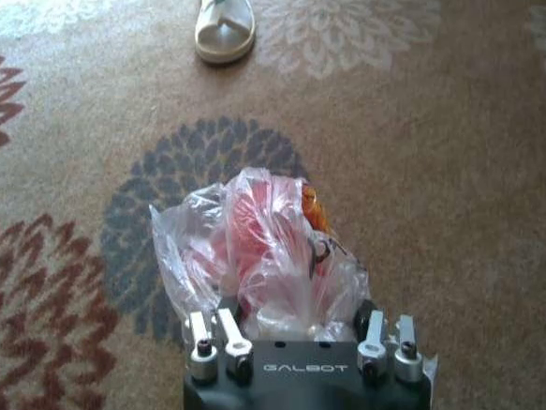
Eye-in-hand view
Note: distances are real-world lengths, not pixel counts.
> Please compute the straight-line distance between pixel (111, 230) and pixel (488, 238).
approx. 39.9 centimetres
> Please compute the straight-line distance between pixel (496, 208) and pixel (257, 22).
approx. 45.3 centimetres
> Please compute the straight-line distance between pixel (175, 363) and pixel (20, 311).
approx. 17.5 centimetres
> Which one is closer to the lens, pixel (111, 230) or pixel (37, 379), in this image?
pixel (37, 379)
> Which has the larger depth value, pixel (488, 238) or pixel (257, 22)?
pixel (257, 22)
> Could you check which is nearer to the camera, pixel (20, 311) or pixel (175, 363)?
pixel (175, 363)
